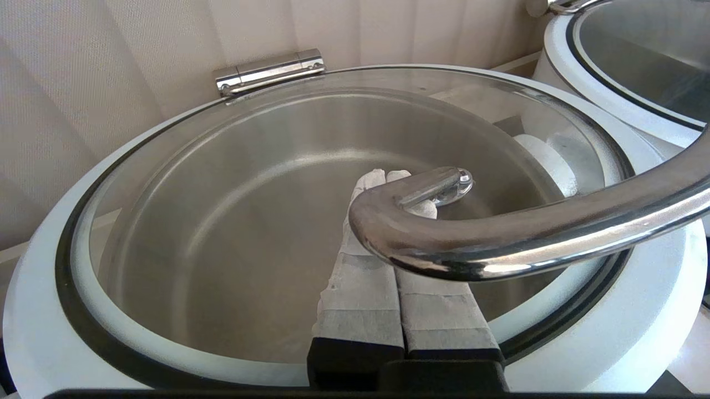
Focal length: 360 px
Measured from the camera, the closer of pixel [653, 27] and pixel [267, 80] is pixel [267, 80].
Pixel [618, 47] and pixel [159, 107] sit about 0.556 meters from each other.
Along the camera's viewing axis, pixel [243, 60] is 0.373 meters out.
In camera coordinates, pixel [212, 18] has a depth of 0.334 meters.
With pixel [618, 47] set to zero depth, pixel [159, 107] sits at -0.095 meters.
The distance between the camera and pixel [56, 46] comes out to 0.297 meters.
